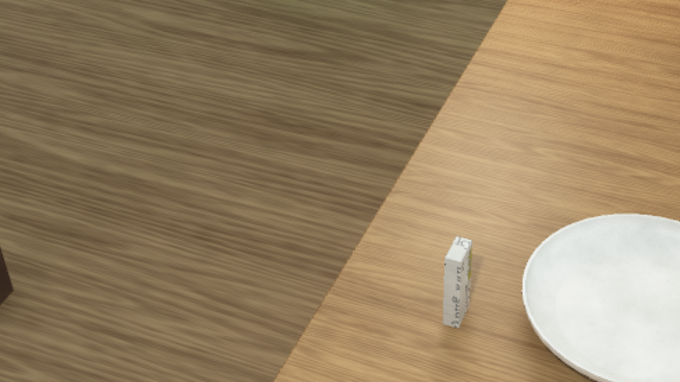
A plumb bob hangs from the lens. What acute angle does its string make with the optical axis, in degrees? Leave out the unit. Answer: 50
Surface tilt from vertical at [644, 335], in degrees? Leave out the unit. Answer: 90
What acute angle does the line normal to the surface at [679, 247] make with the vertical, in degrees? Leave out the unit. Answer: 29
